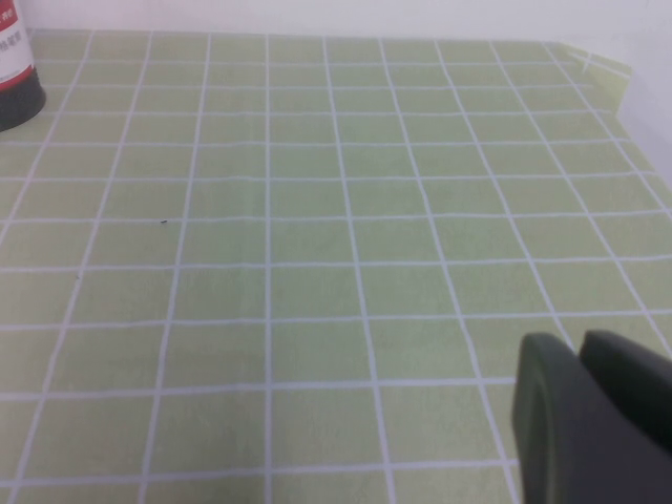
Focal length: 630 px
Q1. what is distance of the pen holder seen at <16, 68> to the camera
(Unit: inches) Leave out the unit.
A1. 17.0

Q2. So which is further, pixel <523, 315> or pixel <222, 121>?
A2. pixel <222, 121>

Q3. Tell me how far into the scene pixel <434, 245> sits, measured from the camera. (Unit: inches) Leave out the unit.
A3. 14.9

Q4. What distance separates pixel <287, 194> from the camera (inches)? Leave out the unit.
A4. 16.0

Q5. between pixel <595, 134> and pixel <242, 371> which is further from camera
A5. pixel <595, 134>

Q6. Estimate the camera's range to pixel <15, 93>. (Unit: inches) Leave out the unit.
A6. 17.2

